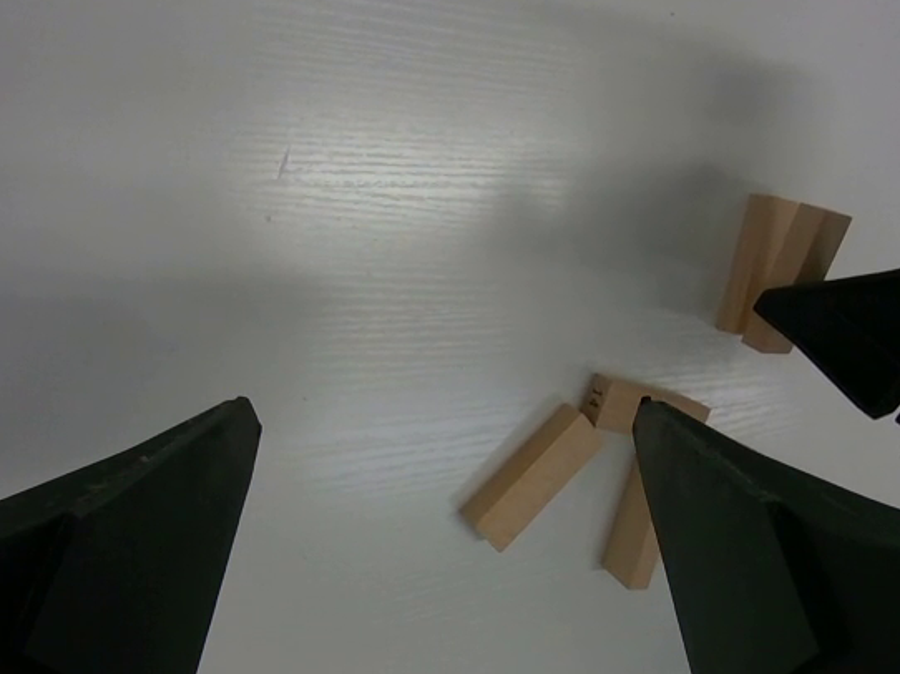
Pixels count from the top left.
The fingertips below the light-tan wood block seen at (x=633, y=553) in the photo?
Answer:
No.
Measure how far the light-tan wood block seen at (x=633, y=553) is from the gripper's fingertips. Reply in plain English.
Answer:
Measured from the fingertips, the light-tan wood block seen at (x=633, y=553) is 239 mm away.
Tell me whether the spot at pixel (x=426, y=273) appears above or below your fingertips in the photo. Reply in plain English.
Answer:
In the photo, the spot at pixel (x=426, y=273) is above the fingertips.
